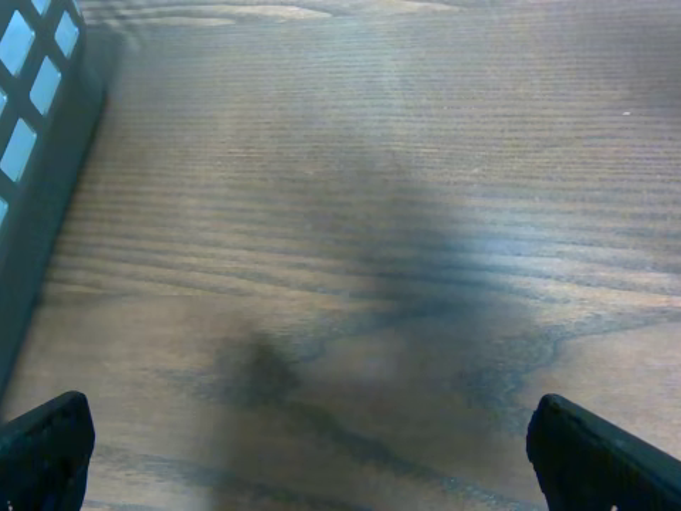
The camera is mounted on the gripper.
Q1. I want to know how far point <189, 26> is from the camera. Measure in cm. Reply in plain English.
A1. It's 27.4 cm away.

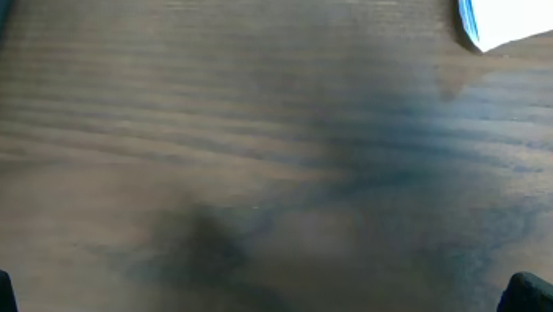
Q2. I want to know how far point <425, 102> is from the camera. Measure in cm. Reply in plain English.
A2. It's 20.1 cm away.

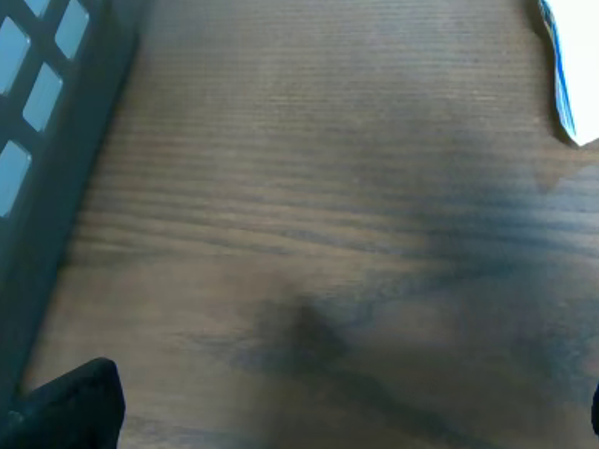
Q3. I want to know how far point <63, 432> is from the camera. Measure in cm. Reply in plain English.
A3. It's 8.8 cm away.

